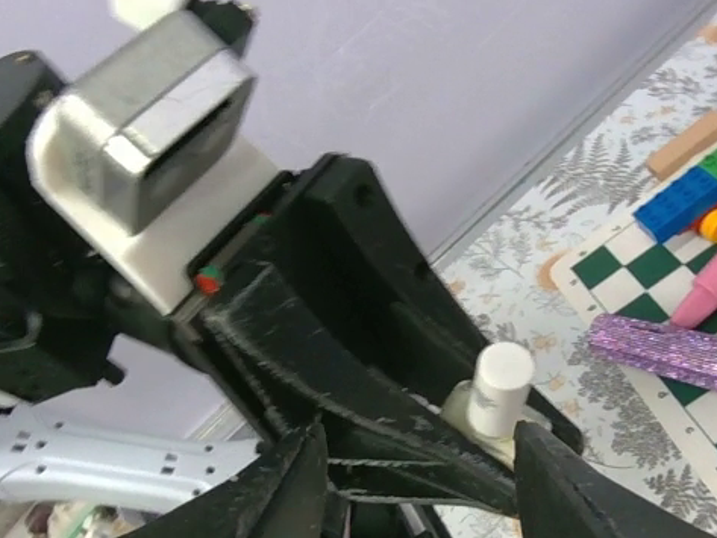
Question: Which way to the small bottle from the tool tip, left or right?
a) left
b) right
Answer: b

Question: Ignoring left-right and up-down, how far ahead of the fingers along the gripper's pointing direction is the small bottle?
a) 0.03 m
b) 0.05 m
c) 0.07 m
Answer: a

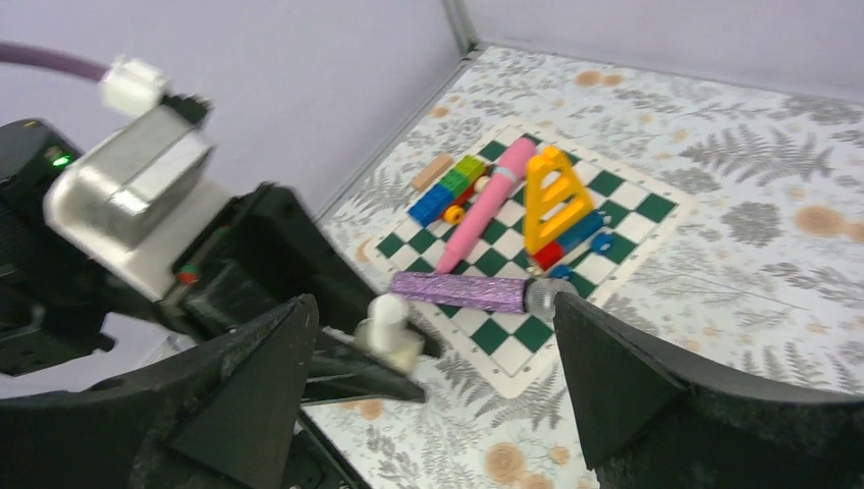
Question: Which way to the purple glitter tube from the tool tip, left or right?
a) left
b) right
Answer: b

Question: Ignoring left-right and up-down, how far ahead of the fingers along the gripper's pointing direction is the purple glitter tube?
a) 0.47 m
b) 0.22 m
c) 0.10 m
d) 0.05 m
Answer: b

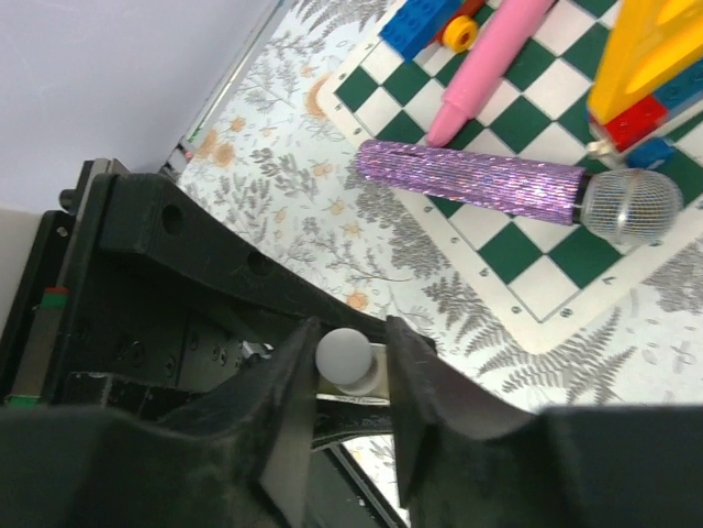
Question: Which way to the pink marker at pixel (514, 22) from the tool tip, left or right?
a) right
b) left
Answer: a

Question: Ignoring left-right and up-down, how far ahead of the fingers along the gripper's pointing direction is the yellow triangle?
a) 0.10 m
b) 0.26 m
c) 0.42 m
d) 0.17 m
Answer: d

